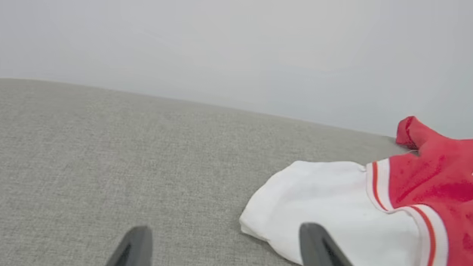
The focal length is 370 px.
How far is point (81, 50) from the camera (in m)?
0.511
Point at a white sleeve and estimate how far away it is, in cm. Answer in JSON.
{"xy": [315, 193], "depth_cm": 26.8}
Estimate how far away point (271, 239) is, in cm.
23.7
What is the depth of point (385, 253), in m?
0.235
